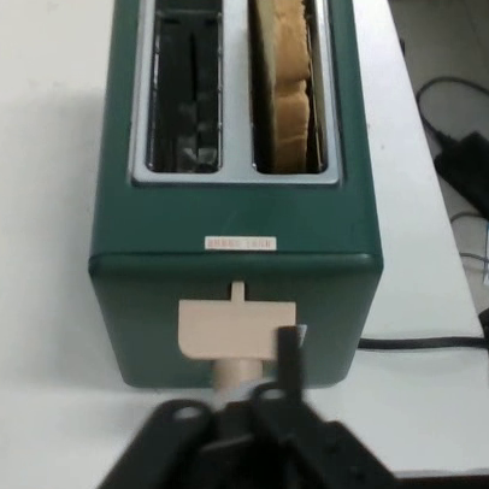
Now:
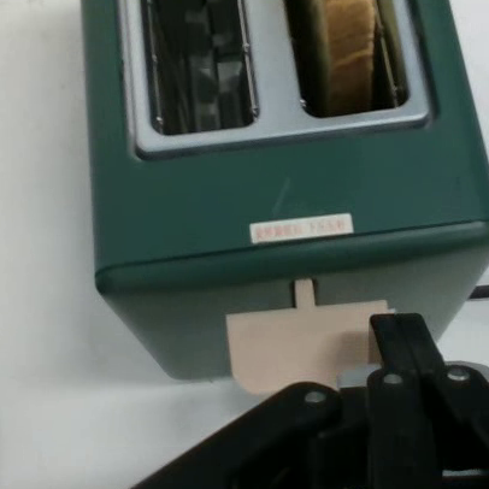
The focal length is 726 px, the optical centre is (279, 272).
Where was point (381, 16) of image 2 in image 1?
[317, 117]
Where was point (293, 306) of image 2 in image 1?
[228, 300]
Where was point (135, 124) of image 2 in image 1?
[133, 164]
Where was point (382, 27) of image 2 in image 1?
[317, 124]
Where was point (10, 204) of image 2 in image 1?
[13, 236]
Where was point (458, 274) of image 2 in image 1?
[350, 296]
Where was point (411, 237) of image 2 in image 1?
[316, 258]
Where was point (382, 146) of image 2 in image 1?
[304, 197]
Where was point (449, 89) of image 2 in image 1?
[355, 167]
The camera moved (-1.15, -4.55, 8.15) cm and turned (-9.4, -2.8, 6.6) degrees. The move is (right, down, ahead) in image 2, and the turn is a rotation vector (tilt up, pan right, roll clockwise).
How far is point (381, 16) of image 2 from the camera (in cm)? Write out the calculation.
In image 1: (317, 117)
Lens distortion: small
Without the rotation = (317, 117) rotated by (9.4, 2.8, -6.6) degrees = (329, -19)
Disparity in x = 329 - 381 = -52 px
Pixels from centre = 329 - 279 = 50 px
Depth = (focal length × move right - pixels from centre × move ahead) / disparity = (726 × (-1.15) - 50 × 8.15) / (-52) = (-834.9 - 407.5) / (-52) = -1242.4 / (-52) = 23.9 cm
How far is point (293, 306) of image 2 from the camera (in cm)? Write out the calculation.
In image 1: (228, 300)
Lens distortion: small
Without the rotation = (228, 300) rotated by (9.4, 2.8, -6.6) degrees = (260, 184)
Disparity in y = 184 - 306 = -122 px
Pixels from centre = 184 - 272 = -88 px
Depth = (focal length × move down - pixels from centre × move ahead) / disparity = (726 × (-4.55) - (-88) × 8.15) / (-122) = (-3303.3 - (-717.2)) / (-122) = -2586.1 / (-122) = 21.2 cm
